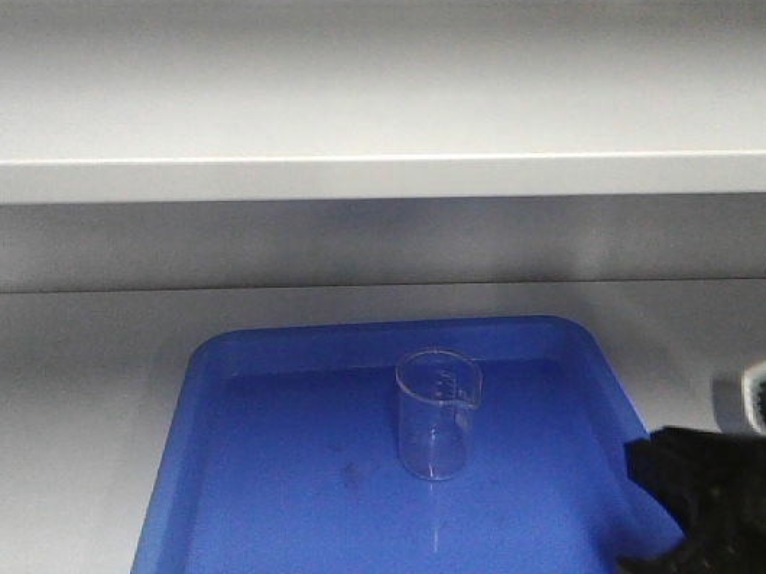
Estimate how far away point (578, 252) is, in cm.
73.3
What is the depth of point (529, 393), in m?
0.577
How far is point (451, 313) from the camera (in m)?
0.687
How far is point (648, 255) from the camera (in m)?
0.744
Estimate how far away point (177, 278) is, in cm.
72.8
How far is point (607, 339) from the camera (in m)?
0.654
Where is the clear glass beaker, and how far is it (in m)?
(434, 431), 0.526 m
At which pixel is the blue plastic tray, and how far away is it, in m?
(281, 448), 0.522 m
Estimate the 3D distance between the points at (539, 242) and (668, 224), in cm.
13.4
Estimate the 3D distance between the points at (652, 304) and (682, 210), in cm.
10.4
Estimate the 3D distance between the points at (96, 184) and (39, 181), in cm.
2.2
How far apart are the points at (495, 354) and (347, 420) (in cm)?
14.2
